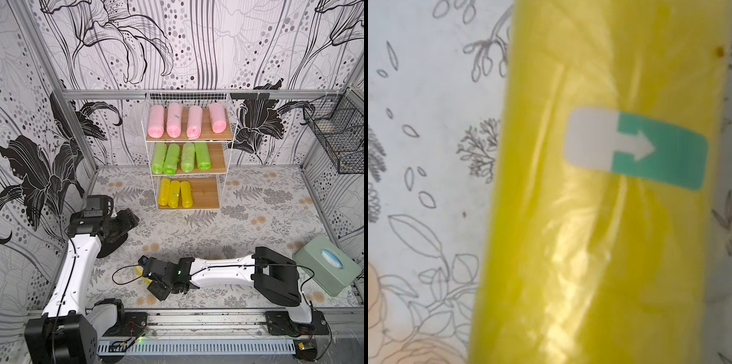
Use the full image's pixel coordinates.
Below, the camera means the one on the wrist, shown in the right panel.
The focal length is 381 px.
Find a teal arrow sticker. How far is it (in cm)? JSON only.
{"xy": [639, 148], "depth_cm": 6.7}
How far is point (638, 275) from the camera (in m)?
0.07
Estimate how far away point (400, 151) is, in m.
0.12
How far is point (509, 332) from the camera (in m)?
0.07
